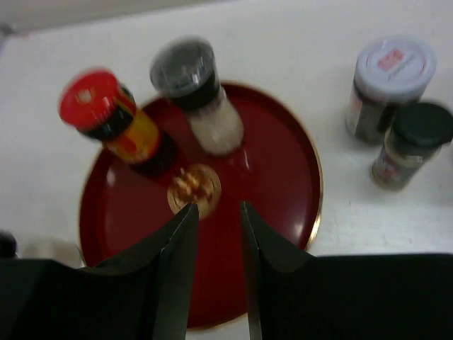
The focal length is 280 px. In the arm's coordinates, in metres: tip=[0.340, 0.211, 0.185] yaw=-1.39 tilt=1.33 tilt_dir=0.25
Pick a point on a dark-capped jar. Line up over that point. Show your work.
Dark-capped jar: pixel (417, 142)
Where the gripper would land: (268, 256)
Gap right in the picture ≈ 0.128 m
Gap up in the picture ≈ 0.057 m
Picture right, in the arm's axes = (cos(yaw), sin(yaw)) = (cos(-1.39), sin(-1.39)) = (0.180, -0.984)
Picture up, in the arm's axes = (-sin(yaw), cos(yaw)) = (0.984, 0.180)
Move = gap right × picture right + gap up × picture up = 0.128 × (0.180, -0.984) + 0.057 × (0.984, 0.180) = (0.079, -0.116) m
New position = tip + move = (0.340, 0.211) + (0.079, -0.116) = (0.419, 0.095) m
Distance to move = √(0.079² + (-0.116)²) = 0.140 m
Lined up before the move (within 0.02 m)? 0.140 ≥ 0.02, so no
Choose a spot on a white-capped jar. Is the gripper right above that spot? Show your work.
White-capped jar: pixel (393, 71)
Where the gripper would land: (268, 256)
Gap right in the picture ≈ 0.132 m
Gap up in the picture ≈ 0.130 m
Picture right, in the arm's axes = (cos(yaw), sin(yaw)) = (cos(-1.39), sin(-1.39)) = (0.180, -0.984)
Picture up, in the arm's axes = (-sin(yaw), cos(yaw)) = (0.984, 0.180)
Move = gap right × picture right + gap up × picture up = 0.132 × (0.180, -0.984) + 0.130 × (0.984, 0.180) = (0.152, -0.106) m
New position = tip + move = (0.340, 0.211) + (0.152, -0.106) = (0.492, 0.105) m
Distance to move = √(0.152² + (-0.106)²) = 0.185 m
Lined up (within 0.02 m)? 0.185 ≥ 0.02, so no
